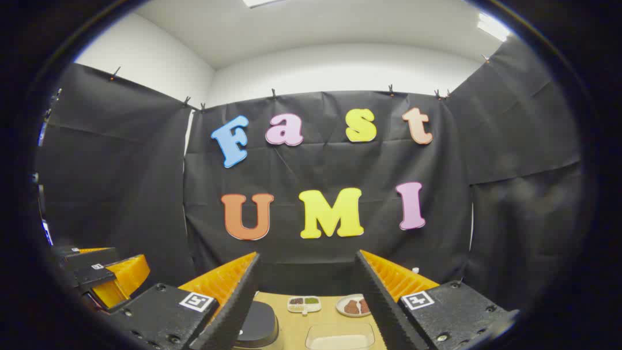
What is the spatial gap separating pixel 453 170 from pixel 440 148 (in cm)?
19.1

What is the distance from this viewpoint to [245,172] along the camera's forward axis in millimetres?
1072

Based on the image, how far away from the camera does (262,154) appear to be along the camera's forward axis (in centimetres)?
108.8

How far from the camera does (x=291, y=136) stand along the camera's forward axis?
43.30 inches

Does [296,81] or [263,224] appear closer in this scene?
[263,224]

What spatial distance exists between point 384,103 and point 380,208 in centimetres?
80.2

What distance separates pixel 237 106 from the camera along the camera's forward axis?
44.53 inches

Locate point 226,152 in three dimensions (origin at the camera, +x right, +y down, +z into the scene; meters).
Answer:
(-0.527, -0.164, 1.068)

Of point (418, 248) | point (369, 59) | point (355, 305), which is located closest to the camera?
point (355, 305)

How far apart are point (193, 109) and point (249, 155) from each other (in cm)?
61.3

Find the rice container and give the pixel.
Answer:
(339, 340)

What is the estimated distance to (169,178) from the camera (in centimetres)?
86.4

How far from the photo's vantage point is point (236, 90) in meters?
1.73

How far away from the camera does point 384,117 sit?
3.648 feet

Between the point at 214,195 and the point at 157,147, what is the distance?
1.720 feet

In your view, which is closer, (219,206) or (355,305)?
(355,305)

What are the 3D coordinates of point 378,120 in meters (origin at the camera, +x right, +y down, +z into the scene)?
(0.440, -0.407, 1.108)

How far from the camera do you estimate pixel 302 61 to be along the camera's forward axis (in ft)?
5.57
